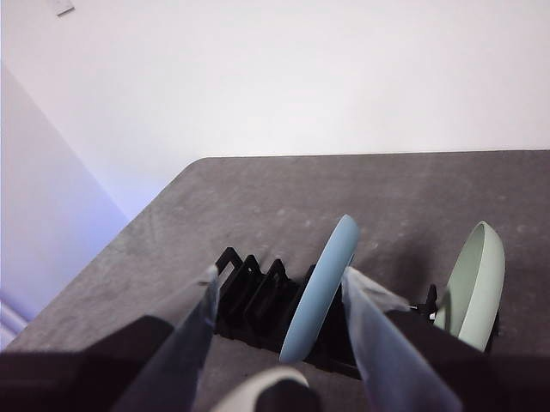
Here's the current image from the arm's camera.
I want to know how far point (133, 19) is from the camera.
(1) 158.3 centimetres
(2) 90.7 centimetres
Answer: 2
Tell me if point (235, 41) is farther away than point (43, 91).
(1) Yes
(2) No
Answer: 2
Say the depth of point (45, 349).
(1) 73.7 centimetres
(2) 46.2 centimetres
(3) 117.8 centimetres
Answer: 1
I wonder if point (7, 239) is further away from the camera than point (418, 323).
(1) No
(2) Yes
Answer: 2
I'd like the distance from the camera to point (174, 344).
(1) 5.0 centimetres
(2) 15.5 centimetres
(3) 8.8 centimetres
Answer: 3
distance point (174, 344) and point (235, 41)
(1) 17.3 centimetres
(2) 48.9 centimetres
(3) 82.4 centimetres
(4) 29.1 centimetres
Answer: 3
